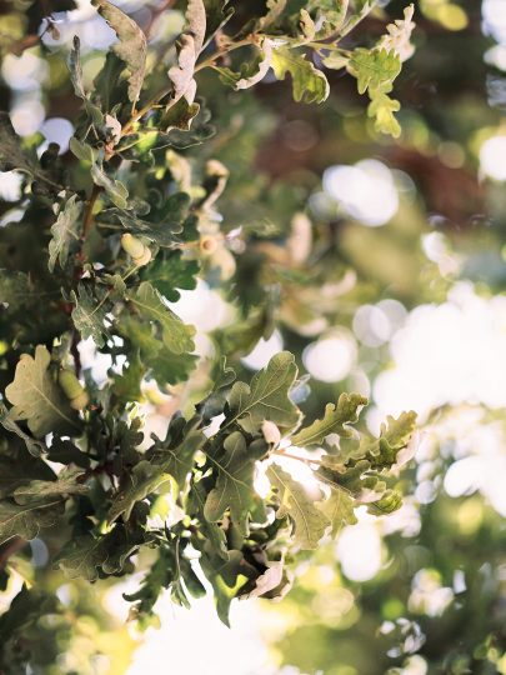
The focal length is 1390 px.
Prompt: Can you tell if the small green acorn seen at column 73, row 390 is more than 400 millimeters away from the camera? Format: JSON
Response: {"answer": true}

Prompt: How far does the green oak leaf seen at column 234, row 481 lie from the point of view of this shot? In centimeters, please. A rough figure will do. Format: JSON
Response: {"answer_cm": 77}

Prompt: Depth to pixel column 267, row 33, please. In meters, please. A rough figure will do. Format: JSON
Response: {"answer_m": 0.85}

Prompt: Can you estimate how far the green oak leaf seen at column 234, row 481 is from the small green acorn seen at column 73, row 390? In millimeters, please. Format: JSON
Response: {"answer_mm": 143}

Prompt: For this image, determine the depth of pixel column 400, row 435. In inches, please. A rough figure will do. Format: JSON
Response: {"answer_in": 32}

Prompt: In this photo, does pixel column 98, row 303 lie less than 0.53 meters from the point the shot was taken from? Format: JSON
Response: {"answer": false}

